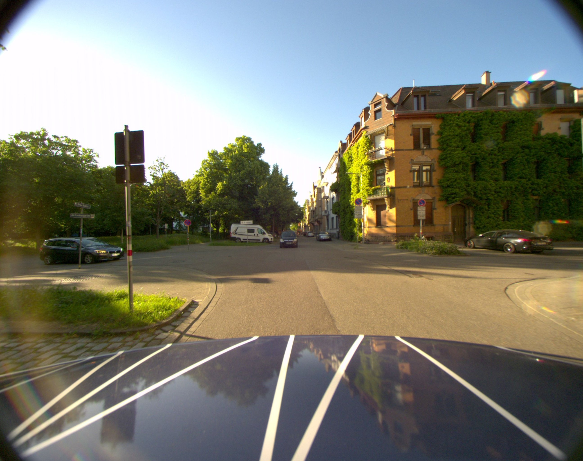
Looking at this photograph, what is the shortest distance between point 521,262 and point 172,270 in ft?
56.5

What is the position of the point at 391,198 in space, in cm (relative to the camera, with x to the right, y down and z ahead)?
(884, -309, 1835)

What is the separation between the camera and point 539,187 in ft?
57.3

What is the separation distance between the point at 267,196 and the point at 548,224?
27770 mm

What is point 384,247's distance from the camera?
1756 cm

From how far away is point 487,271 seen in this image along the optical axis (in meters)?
8.20

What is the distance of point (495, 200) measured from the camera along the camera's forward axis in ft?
58.2

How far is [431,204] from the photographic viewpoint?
18.4 m

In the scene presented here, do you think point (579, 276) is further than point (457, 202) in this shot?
No

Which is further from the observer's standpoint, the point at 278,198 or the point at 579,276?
the point at 278,198

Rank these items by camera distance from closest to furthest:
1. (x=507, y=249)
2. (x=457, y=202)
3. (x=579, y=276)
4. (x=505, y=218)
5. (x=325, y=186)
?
(x=579, y=276) < (x=507, y=249) < (x=457, y=202) < (x=505, y=218) < (x=325, y=186)

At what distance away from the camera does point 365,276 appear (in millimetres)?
7288

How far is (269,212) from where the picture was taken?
29.7 m

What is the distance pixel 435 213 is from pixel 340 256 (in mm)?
11576

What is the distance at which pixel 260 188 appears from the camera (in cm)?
3312

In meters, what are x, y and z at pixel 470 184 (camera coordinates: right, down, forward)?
(15.26, -4.17, 17.59)

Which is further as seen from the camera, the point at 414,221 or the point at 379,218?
the point at 379,218

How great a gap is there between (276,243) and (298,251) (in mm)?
12260

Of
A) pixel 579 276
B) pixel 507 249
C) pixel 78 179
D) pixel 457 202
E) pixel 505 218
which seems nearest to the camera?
pixel 579 276

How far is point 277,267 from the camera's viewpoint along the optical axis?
29.8 ft

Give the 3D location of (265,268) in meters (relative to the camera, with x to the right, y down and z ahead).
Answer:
(-1.21, 1.59, 9.20)

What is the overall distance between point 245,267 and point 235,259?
2775mm

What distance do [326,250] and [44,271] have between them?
16.9 m
